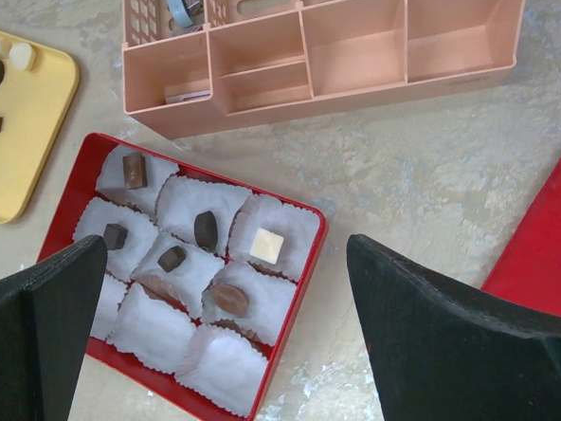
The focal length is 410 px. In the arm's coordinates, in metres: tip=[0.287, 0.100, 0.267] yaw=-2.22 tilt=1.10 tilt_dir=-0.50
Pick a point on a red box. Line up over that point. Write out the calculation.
Red box: pixel (99, 143)
Where the gripper would land: (304, 263)
Error right in the picture ≈ -0.199 m
Error up in the picture ≈ 0.123 m
Picture right, in the arm's axes = (cos(yaw), sin(yaw)) = (cos(-2.22), sin(-2.22)) = (-0.605, -0.797)
Picture up, in the arm's axes = (-sin(yaw), cos(yaw)) = (0.797, -0.605)
Move = error right × picture right + error up × picture up = -0.199 × (-0.605, -0.797) + 0.123 × (0.797, -0.605) = (0.218, 0.084) m
Target = tip + move = (0.287, 0.100) + (0.218, 0.084) = (0.505, 0.184) m
Length of the move = √(0.218² + 0.084²) = 0.234 m
Lined up before moving (within 0.02 m)? 0.234 ≥ 0.02, so no
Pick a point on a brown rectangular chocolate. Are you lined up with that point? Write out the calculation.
Brown rectangular chocolate: pixel (134, 160)
Where the gripper would land: (304, 263)
Error right in the picture ≈ -0.172 m
Error up in the picture ≈ 0.109 m
Picture right, in the arm's axes = (cos(yaw), sin(yaw)) = (cos(-2.22), sin(-2.22)) = (-0.605, -0.797)
Picture up, in the arm's axes = (-sin(yaw), cos(yaw)) = (0.797, -0.605)
Move = error right × picture right + error up × picture up = -0.172 × (-0.605, -0.797) + 0.109 × (0.797, -0.605) = (0.191, 0.071) m
Target = tip + move = (0.287, 0.100) + (0.191, 0.071) = (0.478, 0.171) m
Length of the move = √(0.191² + 0.071²) = 0.204 m
Lined up (within 0.02 m)? 0.204 ≥ 0.02, so no
